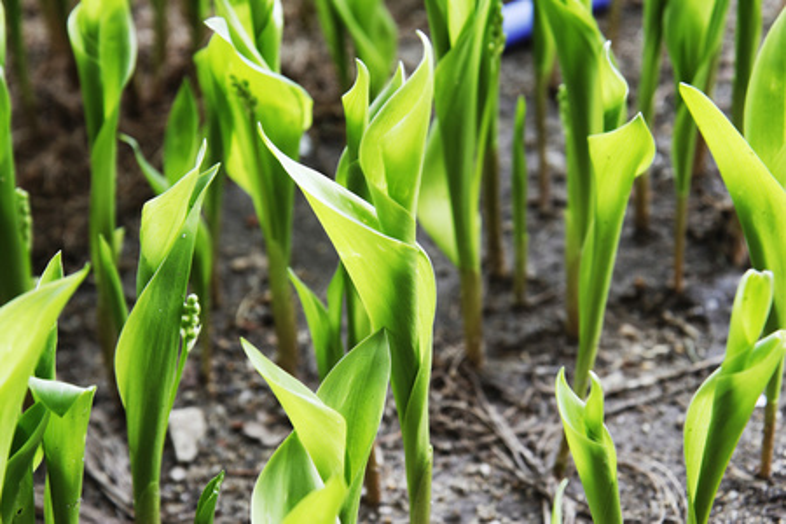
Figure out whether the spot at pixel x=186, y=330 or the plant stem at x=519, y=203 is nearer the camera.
the spot at pixel x=186, y=330
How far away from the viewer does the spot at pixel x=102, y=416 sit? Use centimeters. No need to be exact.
It's roughly 75 cm from the lens.
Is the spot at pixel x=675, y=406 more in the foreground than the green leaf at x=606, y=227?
No
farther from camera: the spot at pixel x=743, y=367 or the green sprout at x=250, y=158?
The farther one is the green sprout at x=250, y=158.
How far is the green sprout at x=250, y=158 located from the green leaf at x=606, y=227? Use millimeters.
Estimated: 160 mm.
